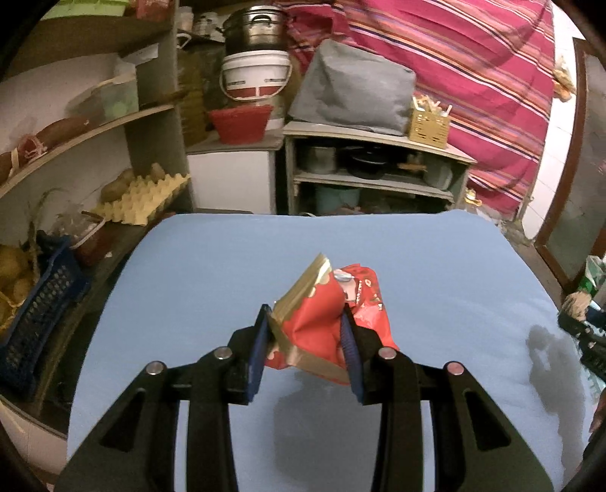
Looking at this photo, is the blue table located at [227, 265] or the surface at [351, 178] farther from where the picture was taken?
That would be the surface at [351, 178].
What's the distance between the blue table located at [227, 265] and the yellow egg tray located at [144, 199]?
approx 500mm
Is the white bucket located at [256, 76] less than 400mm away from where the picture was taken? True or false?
False
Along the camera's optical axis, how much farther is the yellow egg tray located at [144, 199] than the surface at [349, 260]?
Approximately 266mm.
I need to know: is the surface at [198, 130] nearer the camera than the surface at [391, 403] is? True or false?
False
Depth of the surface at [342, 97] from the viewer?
Depth: 747mm.
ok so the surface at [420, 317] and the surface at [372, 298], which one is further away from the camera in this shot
I think the surface at [420, 317].
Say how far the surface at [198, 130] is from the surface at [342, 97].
approx 576mm
